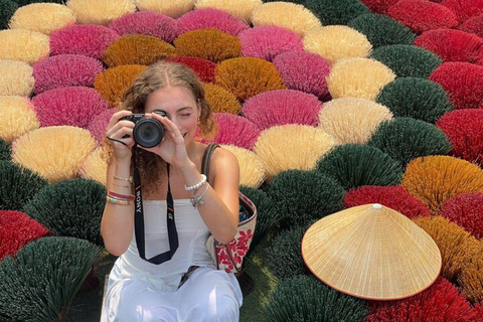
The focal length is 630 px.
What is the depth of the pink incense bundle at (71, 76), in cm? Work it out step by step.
Endpoints: (33, 76), (102, 67)
True size: about 39.4 cm
Size in the image = sqrt((102 - 33)^2 + (76 - 67)^2) = 70 px
Depth = focal length * true size / size in the image = 630 * 39.4 / 70 = 354.6 cm
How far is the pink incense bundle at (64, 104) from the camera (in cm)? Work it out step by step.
Endpoints: (33, 106), (107, 106)
True size: about 37.8 cm
Size in the image = 107 - 33 = 74 px
Depth = focal length * true size / size in the image = 630 * 37.8 / 74 = 321.8 cm
